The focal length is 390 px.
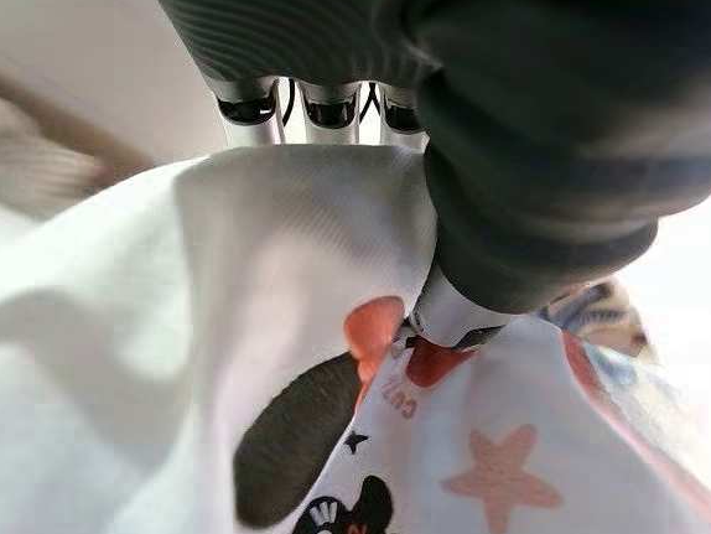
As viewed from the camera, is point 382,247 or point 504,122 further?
point 382,247

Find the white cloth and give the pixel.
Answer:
(203, 378)

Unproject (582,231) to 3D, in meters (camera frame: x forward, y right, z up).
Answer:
(0.059, 0.034, 0.005)

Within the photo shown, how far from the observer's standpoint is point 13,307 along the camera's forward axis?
72mm

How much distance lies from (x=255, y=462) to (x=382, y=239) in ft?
0.161

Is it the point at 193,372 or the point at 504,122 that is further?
the point at 193,372

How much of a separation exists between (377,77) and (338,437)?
0.067 metres

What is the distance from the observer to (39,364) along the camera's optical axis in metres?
0.070

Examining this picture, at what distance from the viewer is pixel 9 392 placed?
0.217 ft

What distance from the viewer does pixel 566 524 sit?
0.096 metres

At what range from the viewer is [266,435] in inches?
2.88

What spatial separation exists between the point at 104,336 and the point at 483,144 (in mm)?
73

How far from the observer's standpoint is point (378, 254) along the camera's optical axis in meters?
0.075

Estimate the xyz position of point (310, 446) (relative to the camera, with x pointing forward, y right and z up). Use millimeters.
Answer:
(75, -9, -36)

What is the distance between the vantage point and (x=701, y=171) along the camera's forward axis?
4.8 centimetres

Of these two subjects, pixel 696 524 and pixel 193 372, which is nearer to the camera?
pixel 193 372

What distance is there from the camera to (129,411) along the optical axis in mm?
69

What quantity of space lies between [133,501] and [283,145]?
2.81 inches
